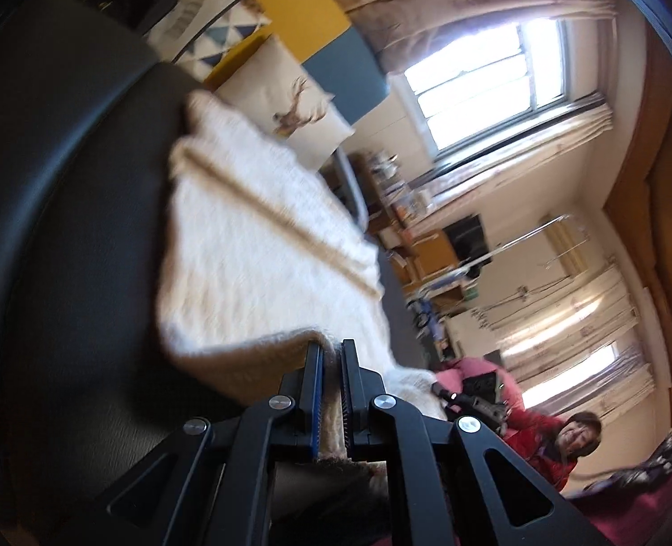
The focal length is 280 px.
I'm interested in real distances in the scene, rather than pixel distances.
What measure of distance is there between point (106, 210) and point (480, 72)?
1.881 metres

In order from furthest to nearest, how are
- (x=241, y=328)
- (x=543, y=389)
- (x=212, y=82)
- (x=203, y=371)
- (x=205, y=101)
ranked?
(x=543, y=389) > (x=212, y=82) > (x=205, y=101) > (x=241, y=328) > (x=203, y=371)

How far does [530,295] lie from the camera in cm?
264.1

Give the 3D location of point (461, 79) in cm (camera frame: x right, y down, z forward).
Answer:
(76.1, -116.3, 121.3)

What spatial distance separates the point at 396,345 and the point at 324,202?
13.29 inches

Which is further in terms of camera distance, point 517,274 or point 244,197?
point 517,274

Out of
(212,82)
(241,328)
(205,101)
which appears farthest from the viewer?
(212,82)

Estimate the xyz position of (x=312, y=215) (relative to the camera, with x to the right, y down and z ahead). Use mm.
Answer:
(-34, -82, 386)

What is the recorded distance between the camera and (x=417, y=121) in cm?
143.4

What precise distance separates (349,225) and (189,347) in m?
0.434

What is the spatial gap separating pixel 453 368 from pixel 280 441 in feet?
7.214

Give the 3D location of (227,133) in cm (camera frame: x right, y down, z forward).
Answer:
(-12.1, -15.8, 26.2)

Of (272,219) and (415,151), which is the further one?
(415,151)

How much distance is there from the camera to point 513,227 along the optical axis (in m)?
2.791

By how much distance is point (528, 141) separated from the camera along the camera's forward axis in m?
1.410

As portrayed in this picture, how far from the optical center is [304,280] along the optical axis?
0.320 metres

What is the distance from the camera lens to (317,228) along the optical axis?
38.5 centimetres

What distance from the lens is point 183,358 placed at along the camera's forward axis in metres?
0.133

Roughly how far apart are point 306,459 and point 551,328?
3.397 metres

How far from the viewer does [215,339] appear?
16.6cm

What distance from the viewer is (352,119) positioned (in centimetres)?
102.2

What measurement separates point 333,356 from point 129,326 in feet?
0.392

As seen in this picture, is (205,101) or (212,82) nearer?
(205,101)
